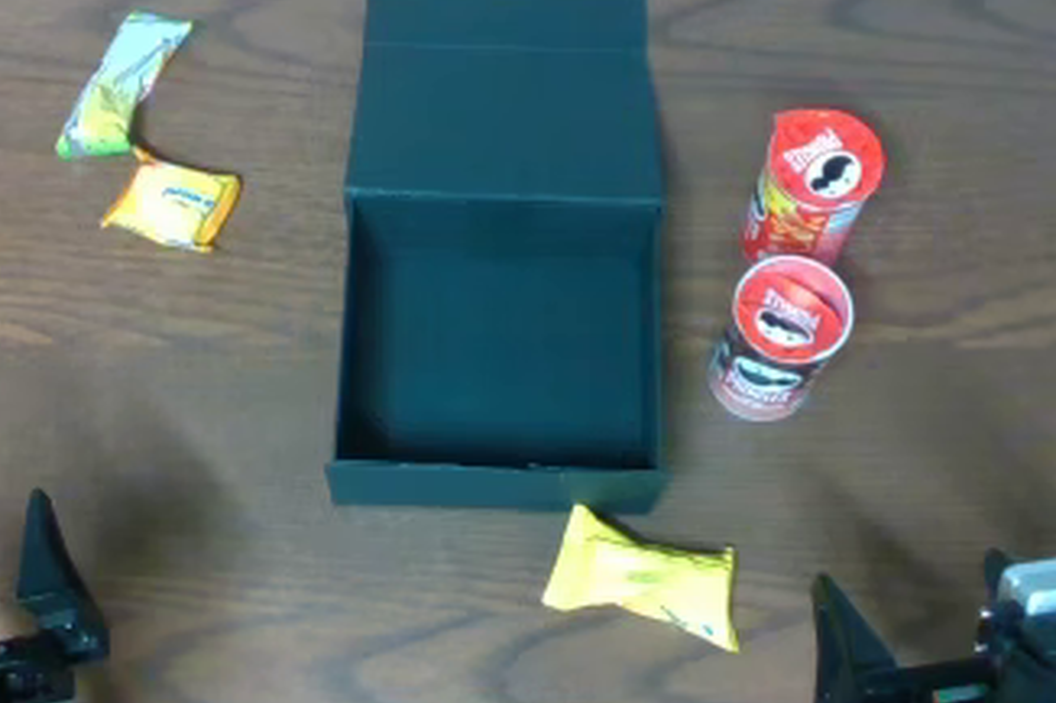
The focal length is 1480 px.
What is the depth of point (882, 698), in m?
0.694
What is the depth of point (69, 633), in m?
0.710
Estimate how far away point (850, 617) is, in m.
0.721
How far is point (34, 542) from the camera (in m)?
0.714
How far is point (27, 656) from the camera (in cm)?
67.9
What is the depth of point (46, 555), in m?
0.706
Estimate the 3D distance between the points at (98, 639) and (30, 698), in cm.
4.3
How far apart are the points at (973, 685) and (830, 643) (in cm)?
7.8
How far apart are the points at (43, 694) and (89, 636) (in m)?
0.037
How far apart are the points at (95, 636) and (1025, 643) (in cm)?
47.5
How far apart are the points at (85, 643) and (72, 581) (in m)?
0.035
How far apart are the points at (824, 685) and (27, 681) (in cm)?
38.8
